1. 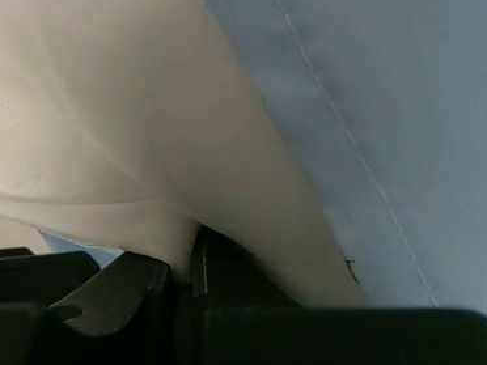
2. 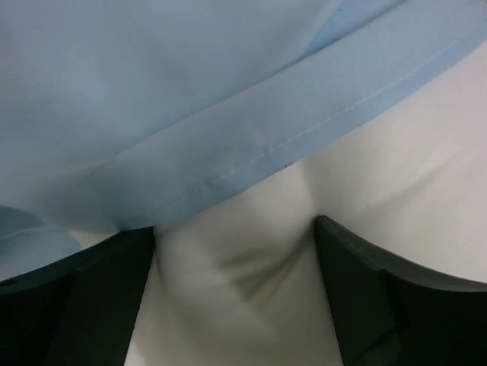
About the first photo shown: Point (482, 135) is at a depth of 4.2 inches.
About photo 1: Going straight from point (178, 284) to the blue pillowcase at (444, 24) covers 2.9 inches.
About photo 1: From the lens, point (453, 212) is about 4.3 inches away.
